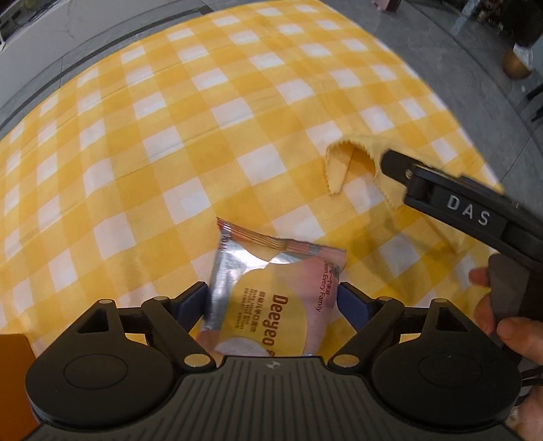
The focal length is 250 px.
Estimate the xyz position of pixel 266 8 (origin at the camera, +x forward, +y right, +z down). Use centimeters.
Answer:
(25.0, -1.0, -29.7)

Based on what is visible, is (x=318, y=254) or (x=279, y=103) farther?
(x=279, y=103)

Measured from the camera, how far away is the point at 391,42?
34.97 inches

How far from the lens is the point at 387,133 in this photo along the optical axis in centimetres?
20.5

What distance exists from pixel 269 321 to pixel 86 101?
27.3 centimetres

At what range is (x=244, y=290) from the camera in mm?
125

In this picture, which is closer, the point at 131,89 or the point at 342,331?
the point at 342,331

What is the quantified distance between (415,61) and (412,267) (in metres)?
1.20

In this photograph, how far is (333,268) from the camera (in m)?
0.13

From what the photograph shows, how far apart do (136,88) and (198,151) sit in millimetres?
110

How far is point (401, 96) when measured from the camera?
0.733 ft

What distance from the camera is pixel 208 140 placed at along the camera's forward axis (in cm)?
18.5

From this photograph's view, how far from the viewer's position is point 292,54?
8.71 inches

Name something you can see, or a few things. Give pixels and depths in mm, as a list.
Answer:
- crumpled yellow cleaning cloth (343, 163): 185 mm
- wet-wipe packet (271, 299): 122 mm
- yellow-and-white checked cloth (190, 142): 183 mm

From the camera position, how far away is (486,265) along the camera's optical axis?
0.600 feet

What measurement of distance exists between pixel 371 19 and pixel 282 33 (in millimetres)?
1256

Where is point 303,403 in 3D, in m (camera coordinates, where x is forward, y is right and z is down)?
(0.049, 0.007, 0.042)

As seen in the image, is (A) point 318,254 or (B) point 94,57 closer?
(A) point 318,254
